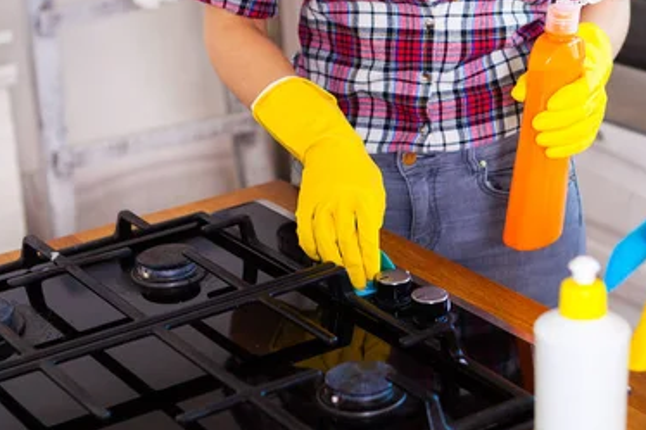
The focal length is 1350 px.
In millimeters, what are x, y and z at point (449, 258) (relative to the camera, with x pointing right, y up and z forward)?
(158, -54, 1678)

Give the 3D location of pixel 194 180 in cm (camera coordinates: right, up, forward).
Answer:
(-31, 8, 324)

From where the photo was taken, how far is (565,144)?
1.39 metres

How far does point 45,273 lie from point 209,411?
36 centimetres

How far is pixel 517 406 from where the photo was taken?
110cm

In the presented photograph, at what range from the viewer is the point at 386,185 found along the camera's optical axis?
1645mm

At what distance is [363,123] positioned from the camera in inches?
64.4

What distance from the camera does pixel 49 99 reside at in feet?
9.33

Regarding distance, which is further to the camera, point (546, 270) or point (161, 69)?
point (161, 69)

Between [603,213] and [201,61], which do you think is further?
[201,61]

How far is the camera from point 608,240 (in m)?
2.63

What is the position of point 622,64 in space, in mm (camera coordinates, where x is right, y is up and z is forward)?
(560, 281, 2508)

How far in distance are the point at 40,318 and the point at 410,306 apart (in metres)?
0.35

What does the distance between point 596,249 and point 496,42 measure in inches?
45.6

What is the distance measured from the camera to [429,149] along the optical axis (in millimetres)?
1618

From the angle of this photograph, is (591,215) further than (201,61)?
No

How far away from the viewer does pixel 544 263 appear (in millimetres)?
1663

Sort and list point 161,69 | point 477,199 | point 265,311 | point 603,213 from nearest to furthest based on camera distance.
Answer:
1. point 265,311
2. point 477,199
3. point 603,213
4. point 161,69

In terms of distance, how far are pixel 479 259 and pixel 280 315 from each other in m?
0.47

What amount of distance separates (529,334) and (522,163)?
0.24m

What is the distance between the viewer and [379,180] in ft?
4.66

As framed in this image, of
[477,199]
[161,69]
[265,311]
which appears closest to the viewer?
[265,311]

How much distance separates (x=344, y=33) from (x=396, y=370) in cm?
59
